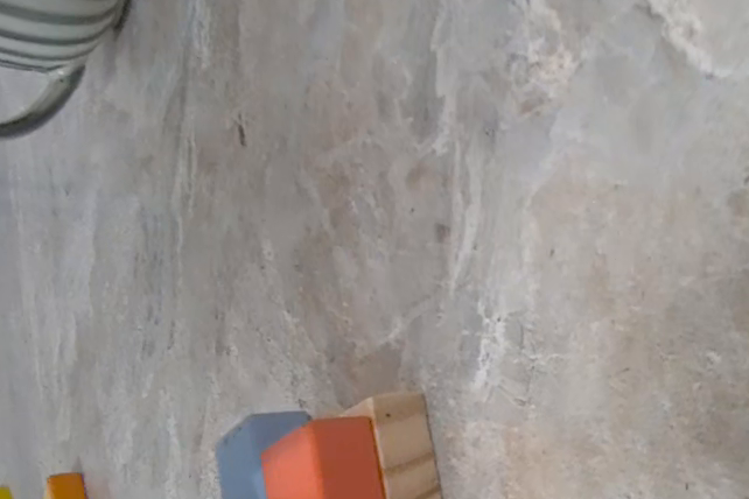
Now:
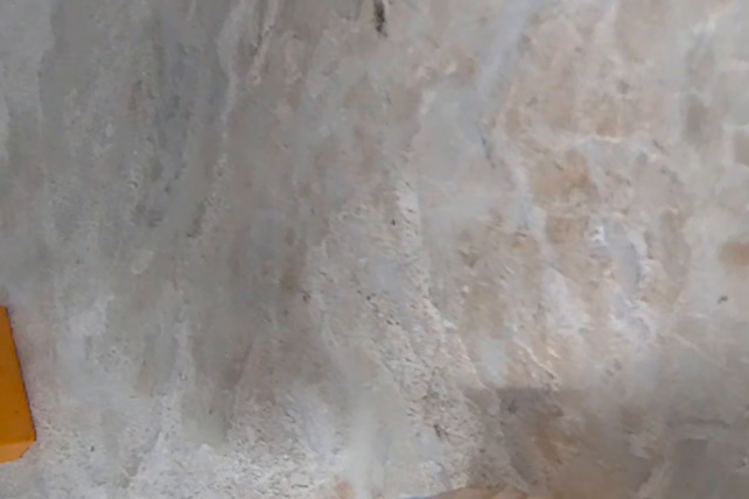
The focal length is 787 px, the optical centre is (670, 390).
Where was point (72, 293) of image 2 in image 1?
[114, 435]
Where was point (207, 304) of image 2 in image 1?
[180, 393]
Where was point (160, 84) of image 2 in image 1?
[146, 249]
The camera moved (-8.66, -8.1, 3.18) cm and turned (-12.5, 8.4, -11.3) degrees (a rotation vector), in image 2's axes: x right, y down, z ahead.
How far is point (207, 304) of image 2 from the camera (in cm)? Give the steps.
Match in image 1: (180, 393)
Lens distortion: small
Corrected for the turn = (180, 393) rotated by (12.5, -8.4, 11.3) degrees = (7, 84)
Parallax in y = 84 − 304 = -220 px
Pixels from centre = 84 − 390 = -306 px
Depth = (focal length × move down − pixels from centre × move ahead) / parallax = (787 × (-8.1) − (-306) × 3.18) / (-220) = (-6374.7 − (-973.08)) / (-220) = -5401.62 / (-220) = 24.6 cm
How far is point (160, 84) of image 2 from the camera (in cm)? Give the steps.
Match in image 1: (146, 249)
Lens distortion: small, but non-square pixels can throw off triangulation
Estimated depth ≈ 24.2 cm
